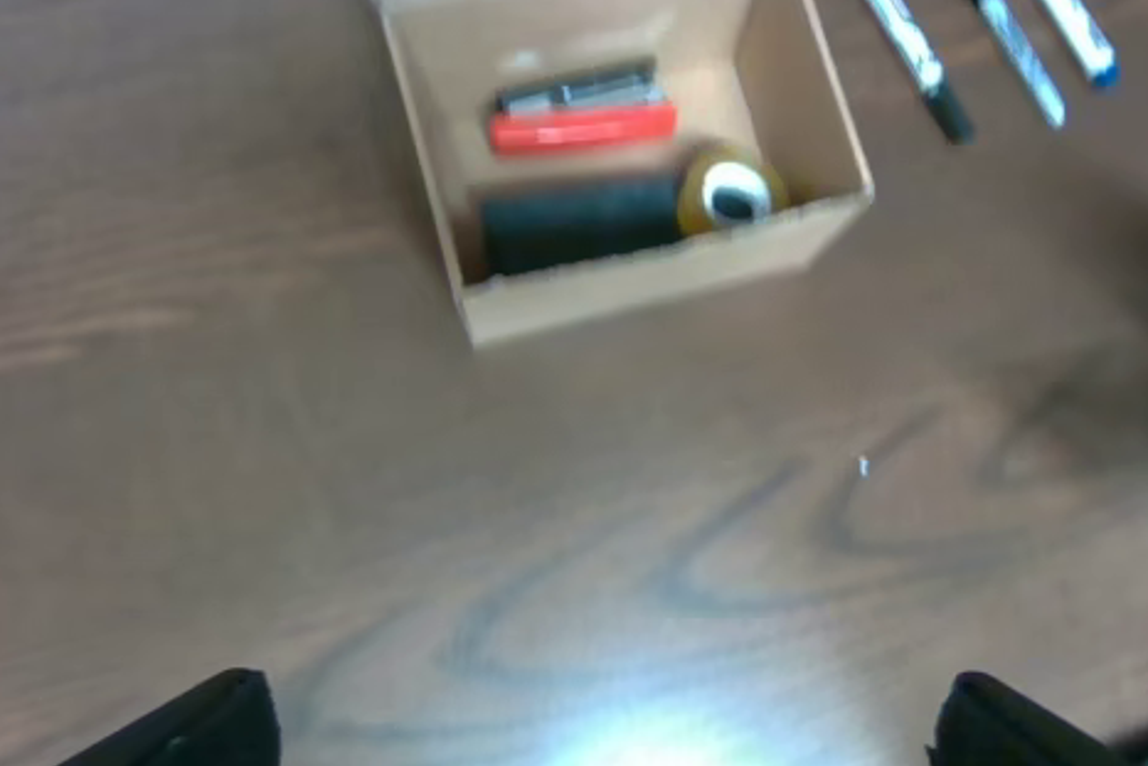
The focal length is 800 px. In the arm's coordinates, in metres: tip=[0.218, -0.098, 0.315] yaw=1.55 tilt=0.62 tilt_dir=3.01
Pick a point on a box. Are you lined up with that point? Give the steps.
Box: pixel (732, 38)
Going straight down, the gripper lands at: (545, 594)
Offset right in the image ≈ 0.096 m
Offset up in the image ≈ 0.304 m
Image right, in the arm's axes = (cos(yaw), sin(yaw)) = (cos(1.55), sin(1.55)) = (0.021, 1.000)
Image up, in the arm's axes = (-sin(yaw), cos(yaw)) = (-1.000, 0.021)
Move = offset right · image right + offset up · image up = 0.096 · (0.021, 1.000) + 0.304 · (-1.000, 0.021) = (-0.302, 0.102) m
Target = tip + move = (0.218, -0.098) + (-0.302, 0.102) = (-0.084, 0.004) m
Distance to move = √((-0.302)² + 0.102²) = 0.319 m
Lined up (within 0.02 m)? 0.319 ≥ 0.02, so no
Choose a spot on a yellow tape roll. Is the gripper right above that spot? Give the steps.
Yellow tape roll: pixel (732, 188)
Going straight down, the gripper lands at: (545, 594)
Offset right in the image ≈ 0.091 m
Offset up in the image ≈ 0.209 m
Image right, in the arm's axes = (cos(yaw), sin(yaw)) = (cos(1.55), sin(1.55)) = (0.021, 1.000)
Image up, in the arm's axes = (-sin(yaw), cos(yaw)) = (-1.000, 0.021)
Move = offset right · image right + offset up · image up = 0.091 · (0.021, 1.000) + 0.209 · (-1.000, 0.021) = (-0.207, 0.095) m
Target = tip + move = (0.218, -0.098) + (-0.207, 0.095) = (0.011, -0.003) m
Distance to move = √((-0.207)² + 0.095²) = 0.228 m
Lined up (within 0.02 m)? 0.228 ≥ 0.02, so no
